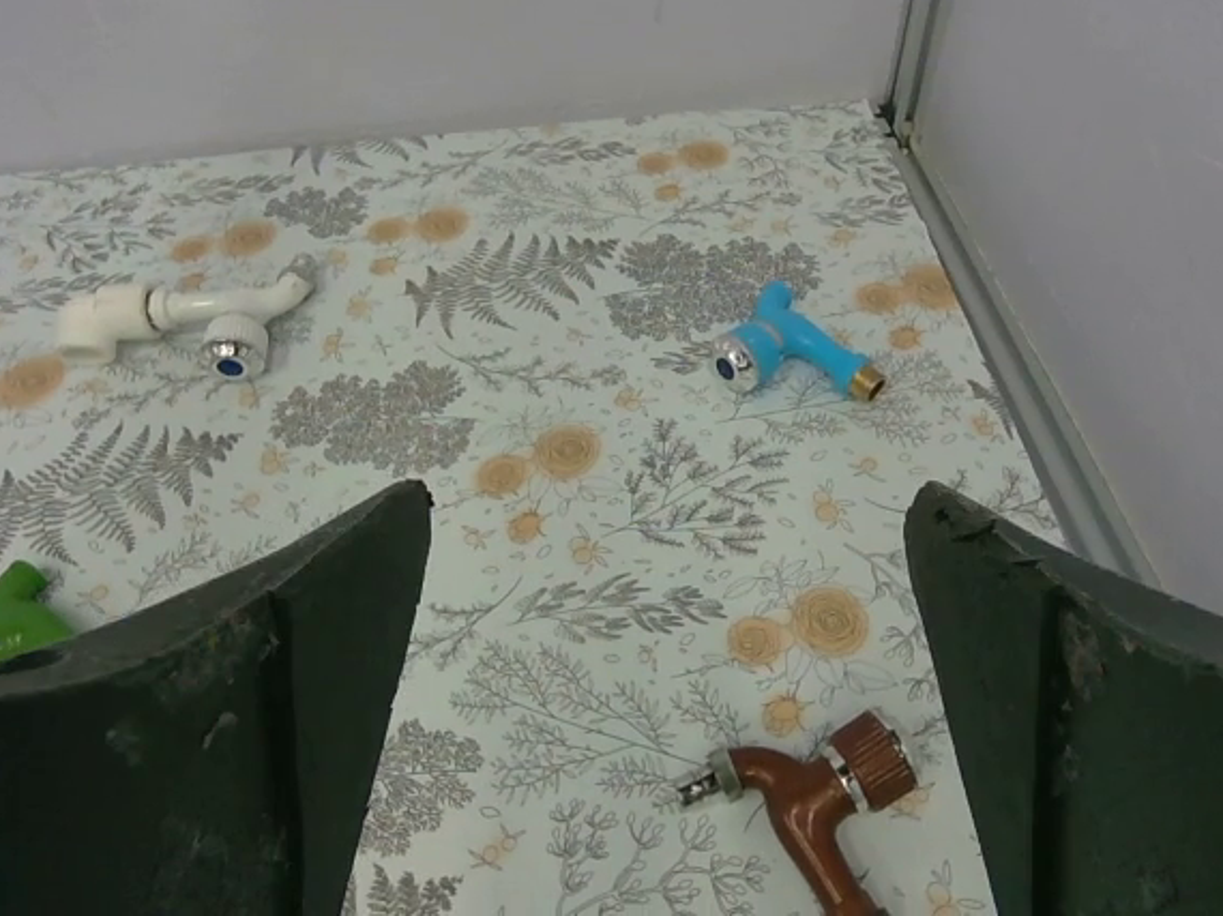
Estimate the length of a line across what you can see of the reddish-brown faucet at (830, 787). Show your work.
True size ≈ 6.7 cm
Endpoints: (786, 846), (881, 721)
Size in the image = √((881 − 786)² + (846 − 721)²) = 157 px
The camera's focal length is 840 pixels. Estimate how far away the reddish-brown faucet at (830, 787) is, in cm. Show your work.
Depth = focal length × true size ÷ size in the image = 840 × 6.7 ÷ 157 = 35.8 cm
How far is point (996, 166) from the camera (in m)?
0.604
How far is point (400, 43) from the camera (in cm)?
65.6
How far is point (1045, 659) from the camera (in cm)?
9.6
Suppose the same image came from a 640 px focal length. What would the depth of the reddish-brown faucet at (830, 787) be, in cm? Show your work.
Depth = focal length × true size ÷ size in the image = 640 × 6.7 ÷ 157 = 27.3 cm
